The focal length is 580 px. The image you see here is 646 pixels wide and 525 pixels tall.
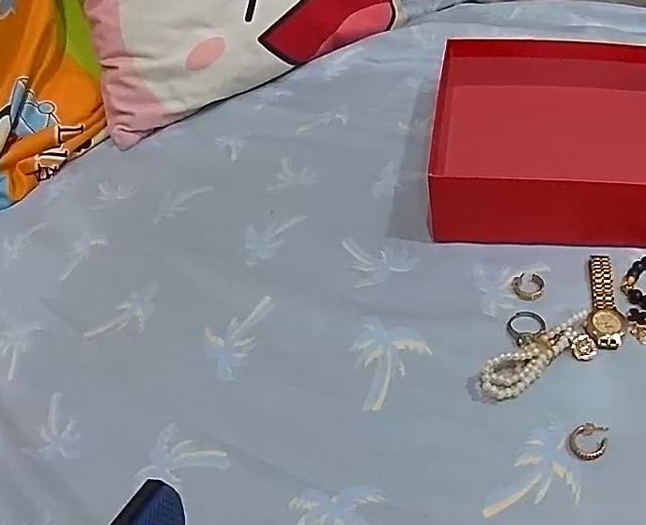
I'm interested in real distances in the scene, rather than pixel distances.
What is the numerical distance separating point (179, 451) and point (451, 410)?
0.137 metres

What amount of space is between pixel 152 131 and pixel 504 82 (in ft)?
1.152

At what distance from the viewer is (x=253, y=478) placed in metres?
0.257

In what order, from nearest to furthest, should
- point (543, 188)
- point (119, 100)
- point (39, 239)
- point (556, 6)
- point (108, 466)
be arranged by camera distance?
point (108, 466) → point (543, 188) → point (39, 239) → point (119, 100) → point (556, 6)

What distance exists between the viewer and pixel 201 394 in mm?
301

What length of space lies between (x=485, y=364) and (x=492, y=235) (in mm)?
107

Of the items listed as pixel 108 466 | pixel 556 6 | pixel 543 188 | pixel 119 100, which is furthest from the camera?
pixel 556 6

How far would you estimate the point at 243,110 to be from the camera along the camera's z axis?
22.09 inches

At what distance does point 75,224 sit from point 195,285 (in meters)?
0.165

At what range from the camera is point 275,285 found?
355 mm

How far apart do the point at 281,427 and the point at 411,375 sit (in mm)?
71

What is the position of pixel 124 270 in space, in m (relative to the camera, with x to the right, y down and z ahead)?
(-0.143, 0.004, 0.398)

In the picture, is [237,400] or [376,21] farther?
[376,21]

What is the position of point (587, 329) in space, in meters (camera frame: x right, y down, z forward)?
(0.138, 0.034, 0.280)

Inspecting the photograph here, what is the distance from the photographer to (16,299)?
0.400 metres

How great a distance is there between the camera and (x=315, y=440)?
268mm

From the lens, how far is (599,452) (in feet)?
0.749

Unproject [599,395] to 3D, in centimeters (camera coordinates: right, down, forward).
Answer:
(13.4, 6.4, 25.3)

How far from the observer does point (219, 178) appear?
0.468m

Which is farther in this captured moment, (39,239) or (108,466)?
(39,239)

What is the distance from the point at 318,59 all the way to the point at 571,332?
43.8cm

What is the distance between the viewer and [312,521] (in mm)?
235
